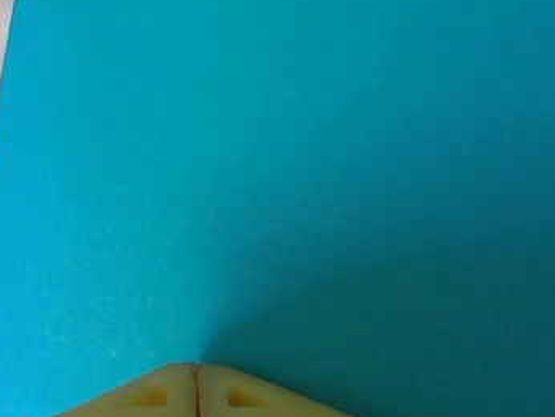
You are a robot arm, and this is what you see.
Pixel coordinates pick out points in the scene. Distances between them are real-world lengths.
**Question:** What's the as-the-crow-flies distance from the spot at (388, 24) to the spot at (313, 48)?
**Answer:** 0.9 centimetres.

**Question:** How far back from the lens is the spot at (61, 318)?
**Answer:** 10.3 centimetres.

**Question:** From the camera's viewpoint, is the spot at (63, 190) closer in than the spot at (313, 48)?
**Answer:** Nope.

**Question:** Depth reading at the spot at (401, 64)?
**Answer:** 7.2 centimetres.

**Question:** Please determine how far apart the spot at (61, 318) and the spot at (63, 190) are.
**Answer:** 2.2 centimetres.

